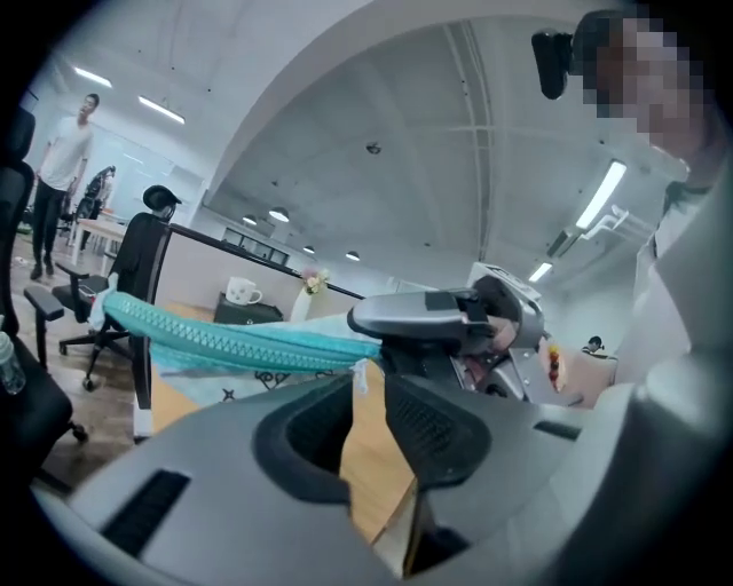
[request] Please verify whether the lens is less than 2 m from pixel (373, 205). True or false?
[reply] false
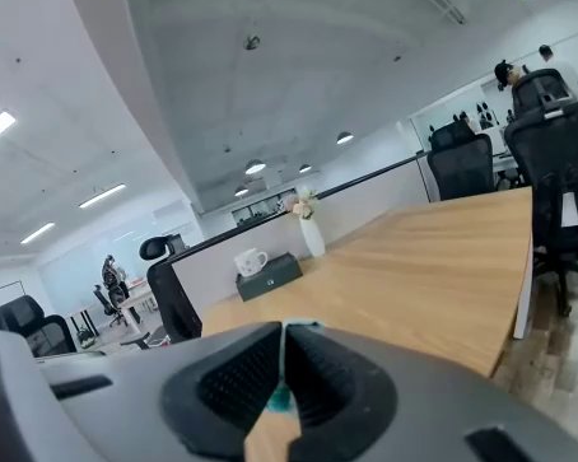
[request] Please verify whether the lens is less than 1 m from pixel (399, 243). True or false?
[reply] true
